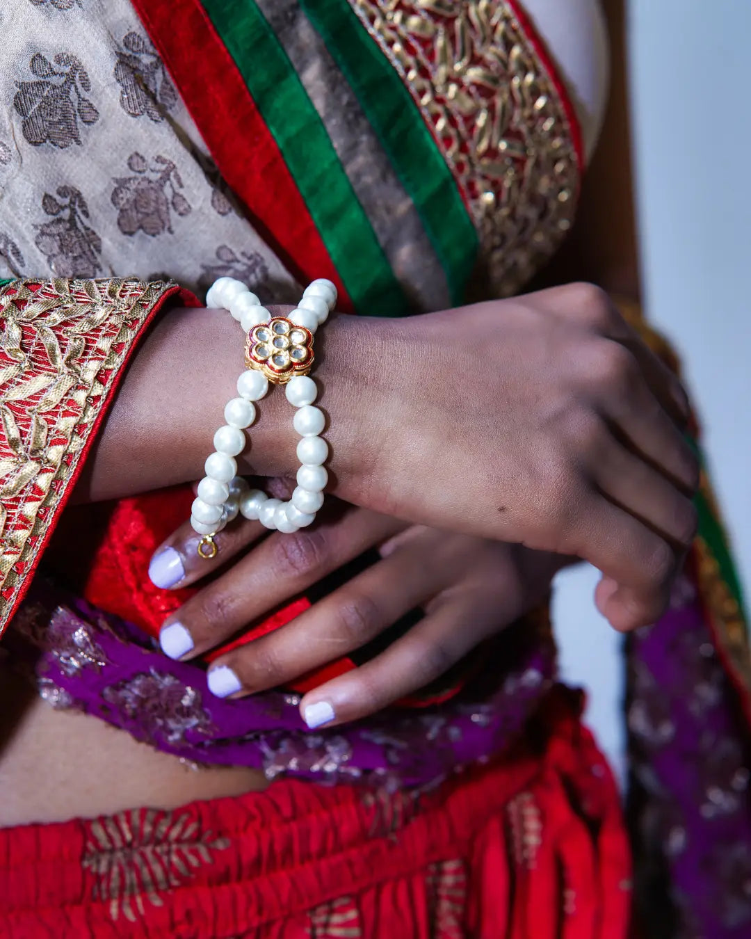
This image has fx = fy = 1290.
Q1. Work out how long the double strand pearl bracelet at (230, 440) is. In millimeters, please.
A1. 85 mm

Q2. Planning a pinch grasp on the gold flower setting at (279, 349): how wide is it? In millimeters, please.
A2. 20 mm

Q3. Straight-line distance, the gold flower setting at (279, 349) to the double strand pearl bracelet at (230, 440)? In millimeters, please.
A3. 30 mm

